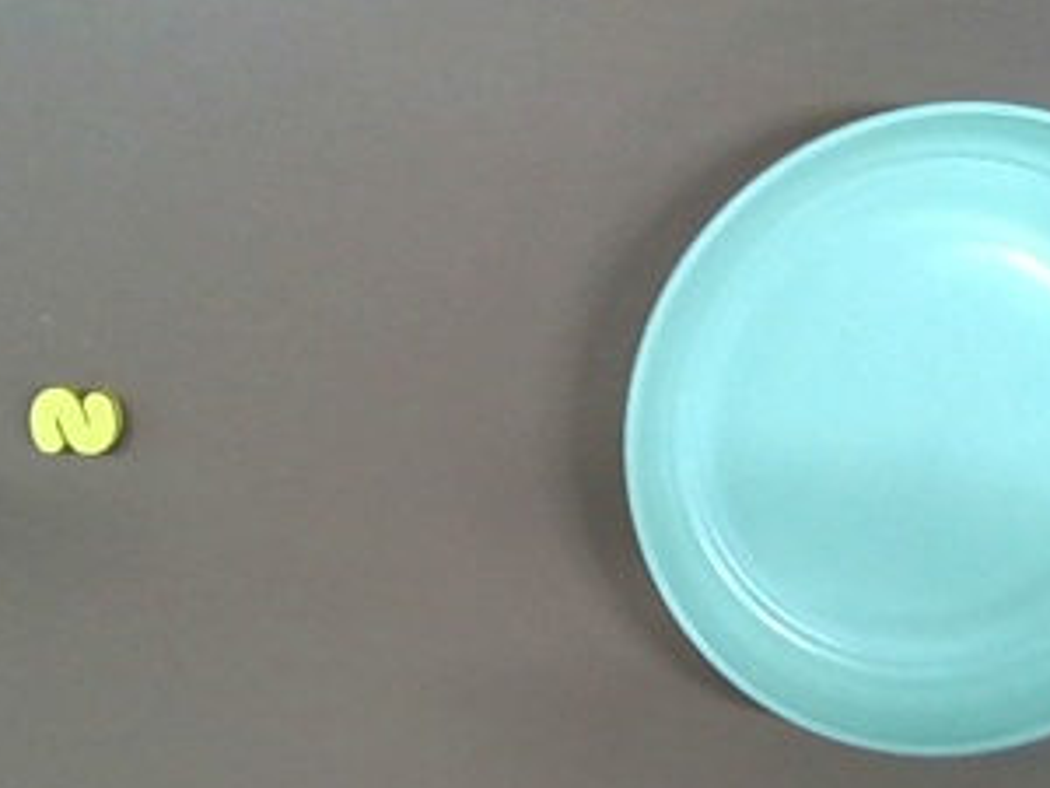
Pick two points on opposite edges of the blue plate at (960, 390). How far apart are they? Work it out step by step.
True size ≈ 19.9 cm
Edges: (953, 106), (953, 751)
Size in the image = 751 - 106 = 645 px
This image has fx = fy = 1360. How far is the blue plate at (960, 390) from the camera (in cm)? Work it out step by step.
Depth = focal length * true size / size in the image = 1360 * 19.9 / 645 = 42.0 cm
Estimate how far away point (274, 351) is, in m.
0.410
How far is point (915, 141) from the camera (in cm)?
39.7
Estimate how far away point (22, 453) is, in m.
0.411
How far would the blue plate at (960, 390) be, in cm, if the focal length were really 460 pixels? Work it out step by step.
Depth = focal length * true size / size in the image = 460 * 19.9 / 645 = 14.2 cm
